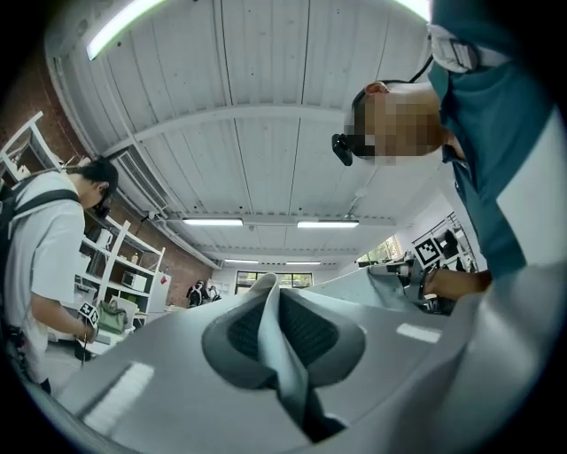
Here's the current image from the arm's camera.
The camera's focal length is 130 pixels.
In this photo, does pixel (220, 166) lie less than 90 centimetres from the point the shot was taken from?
no
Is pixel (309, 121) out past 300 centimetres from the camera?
no
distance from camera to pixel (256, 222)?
255 centimetres
